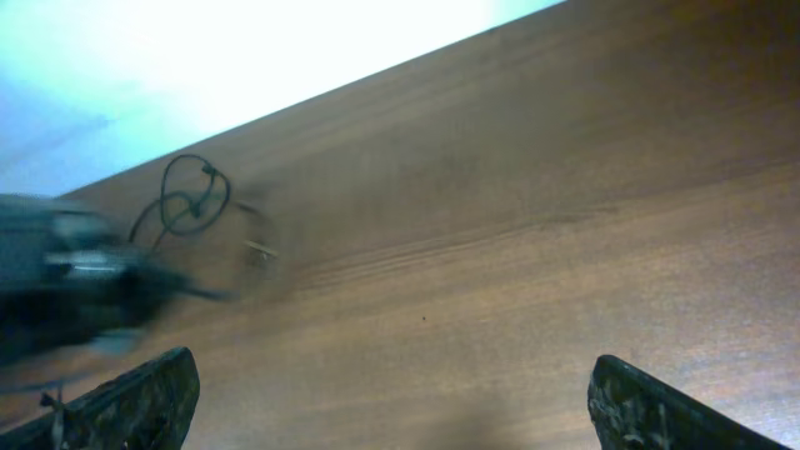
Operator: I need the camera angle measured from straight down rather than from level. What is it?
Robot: About 33 degrees
